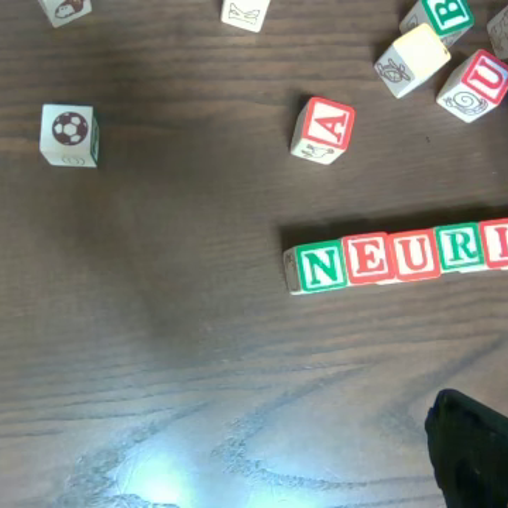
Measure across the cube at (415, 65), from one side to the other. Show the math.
Real size ~ 3.2 cm
Edge pixels: (397, 40), (426, 80)
Size in pixels = sqrt((426 - 397)**2 + (80 - 40)**2) = 49 px
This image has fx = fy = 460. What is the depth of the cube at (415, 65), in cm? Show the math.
Depth = focal length * real size / size in pixels = 460 * 3.2 / 49 = 30.0 cm
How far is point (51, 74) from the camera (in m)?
0.31
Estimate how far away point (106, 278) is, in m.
0.29
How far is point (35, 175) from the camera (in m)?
0.30
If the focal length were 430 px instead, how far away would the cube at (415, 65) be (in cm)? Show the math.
Depth = focal length * real size / size in pixels = 430 * 3.2 / 49 = 28.1 cm
